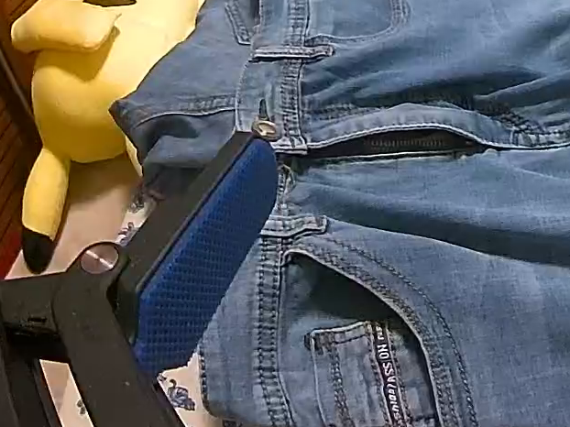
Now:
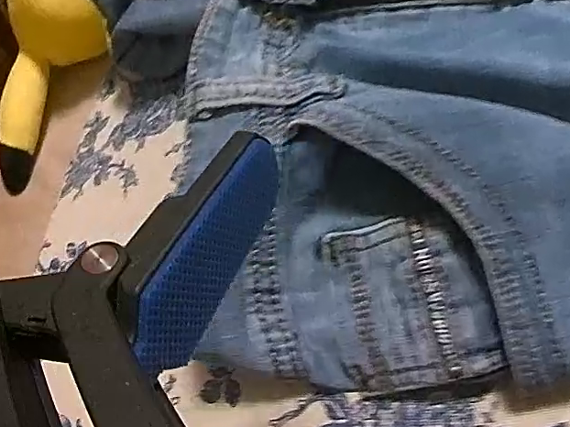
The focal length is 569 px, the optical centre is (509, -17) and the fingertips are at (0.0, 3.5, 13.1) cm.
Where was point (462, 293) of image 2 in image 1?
[410, 378]
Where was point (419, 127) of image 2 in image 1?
[383, 257]
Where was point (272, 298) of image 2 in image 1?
[272, 374]
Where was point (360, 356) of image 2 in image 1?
[335, 418]
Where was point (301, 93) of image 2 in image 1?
[294, 228]
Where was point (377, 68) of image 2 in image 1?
[354, 209]
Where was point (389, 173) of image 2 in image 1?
[360, 290]
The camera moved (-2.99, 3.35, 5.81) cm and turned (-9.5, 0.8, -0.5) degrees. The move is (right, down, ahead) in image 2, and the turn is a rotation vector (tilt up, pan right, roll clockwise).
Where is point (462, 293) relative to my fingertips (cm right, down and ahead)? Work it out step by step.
In image 1: (410, 378)
Lens distortion: too large to triangulate
Depth ≈ 15.3 cm
Right of the camera ≈ -1.4 cm
Down from the camera ≈ 9.4 cm
Offset = (right, down, depth) − fingertips = (-1.4, 9.4, 15.3) − (0.0, 3.5, 13.1) = (-1.4, 5.9, 2.2) cm
Would the fingertips close on that exact spot? no
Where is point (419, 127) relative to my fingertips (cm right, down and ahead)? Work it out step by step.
In image 1: (383, 257)
Lens distortion: too large to triangulate
Depth ≈ 17.8 cm
Right of the camera ≈ -2.9 cm
Down from the camera ≈ 4.7 cm
Offset = (right, down, depth) − fingertips = (-2.9, 4.7, 17.8) − (0.0, 3.5, 13.1) = (-2.9, 1.2, 4.7) cm
Would the fingertips close on that exact spot? no
